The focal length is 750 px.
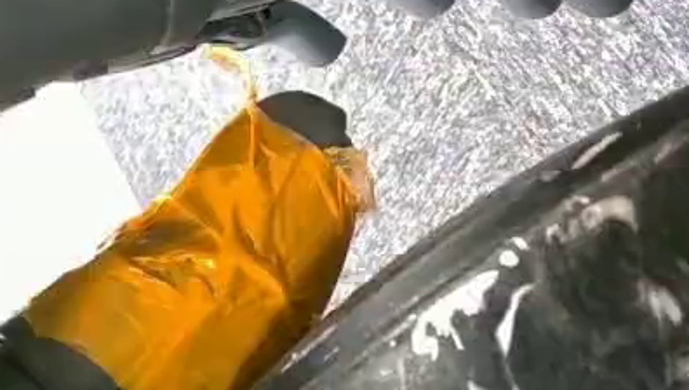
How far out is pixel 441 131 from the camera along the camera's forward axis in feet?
2.786

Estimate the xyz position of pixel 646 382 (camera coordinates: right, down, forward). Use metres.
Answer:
(0.021, 0.013, 0.049)

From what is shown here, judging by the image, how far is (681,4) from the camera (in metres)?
0.611

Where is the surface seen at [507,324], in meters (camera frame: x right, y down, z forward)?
(0.012, 0.009, 0.053)

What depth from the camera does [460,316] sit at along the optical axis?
0.054m

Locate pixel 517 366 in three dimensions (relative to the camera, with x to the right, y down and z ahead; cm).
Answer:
(1.3, 1.2, 5.2)

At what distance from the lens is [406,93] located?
877 mm

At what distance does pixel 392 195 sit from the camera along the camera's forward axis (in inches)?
36.72

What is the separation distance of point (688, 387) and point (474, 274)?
0.056 feet

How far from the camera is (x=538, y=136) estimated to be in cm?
75.1

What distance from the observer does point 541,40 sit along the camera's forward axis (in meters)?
0.726

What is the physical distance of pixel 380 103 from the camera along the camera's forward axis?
2.985 ft

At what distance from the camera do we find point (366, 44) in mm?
906
